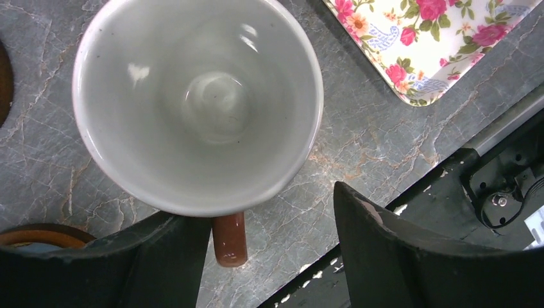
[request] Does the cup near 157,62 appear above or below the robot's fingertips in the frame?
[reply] In the frame, the cup near 157,62 is above the robot's fingertips.
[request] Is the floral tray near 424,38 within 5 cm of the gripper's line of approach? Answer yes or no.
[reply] No.
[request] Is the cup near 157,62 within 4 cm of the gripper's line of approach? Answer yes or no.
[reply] No.
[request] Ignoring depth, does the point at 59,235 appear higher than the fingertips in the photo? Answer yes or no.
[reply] No.
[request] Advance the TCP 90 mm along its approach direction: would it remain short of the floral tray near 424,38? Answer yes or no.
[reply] Yes.
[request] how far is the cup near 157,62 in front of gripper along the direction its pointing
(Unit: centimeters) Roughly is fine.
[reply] Close to 1 cm.
